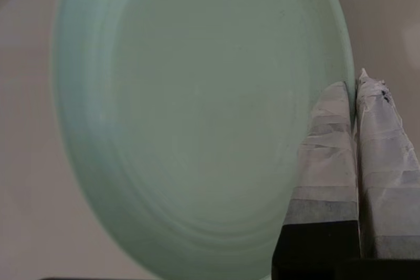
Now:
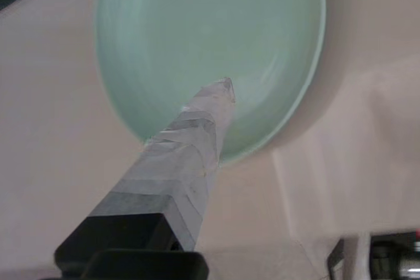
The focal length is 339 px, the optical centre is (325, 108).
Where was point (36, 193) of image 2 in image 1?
[19, 226]
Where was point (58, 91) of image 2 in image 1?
[20, 120]
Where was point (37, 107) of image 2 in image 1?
[3, 139]
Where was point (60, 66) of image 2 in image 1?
[18, 93]
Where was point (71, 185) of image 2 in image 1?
[50, 216]
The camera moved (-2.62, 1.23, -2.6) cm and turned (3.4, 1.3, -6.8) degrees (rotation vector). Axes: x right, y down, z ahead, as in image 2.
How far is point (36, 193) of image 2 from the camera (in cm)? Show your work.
In image 1: (19, 226)
Lens distortion: small
With the camera's turn undone = (19, 226) rotated by (-3.4, -1.3, 6.8) degrees = (-15, 212)
Parallax in x = -15 - 36 = -51 px
Pixels from centre = -15 - 325 = -340 px
Depth = (focal length * move right - pixels from centre * move ahead) / parallax = (339 * (-2.62) - (-340) * (-2.6)) / (-51) = (-888.18 - 884) / (-51) = -1772.18 / (-51) = 34.7 cm
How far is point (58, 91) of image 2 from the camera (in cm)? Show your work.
In image 1: (20, 120)
Lens distortion: small
With the camera's turn undone = (20, 120) rotated by (-3.4, -1.3, 6.8) degrees = (5, 103)
Parallax in x = 5 - 58 = -53 px
Pixels from centre = 5 - 325 = -320 px
Depth = (focal length * move right - pixels from centre * move ahead) / parallax = (339 * (-2.62) - (-320) * (-2.6)) / (-53) = (-888.18 - 832) / (-53) = -1720.18 / (-53) = 32.5 cm
